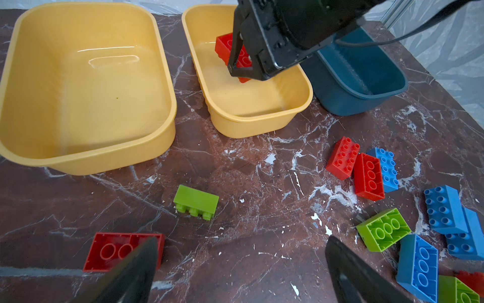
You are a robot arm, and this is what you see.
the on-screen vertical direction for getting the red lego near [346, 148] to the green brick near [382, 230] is down
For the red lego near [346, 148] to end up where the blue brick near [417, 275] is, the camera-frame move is 4.7 centimetres right, 14.8 centimetres down and 6.7 centimetres back.
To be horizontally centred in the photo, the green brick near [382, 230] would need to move left.
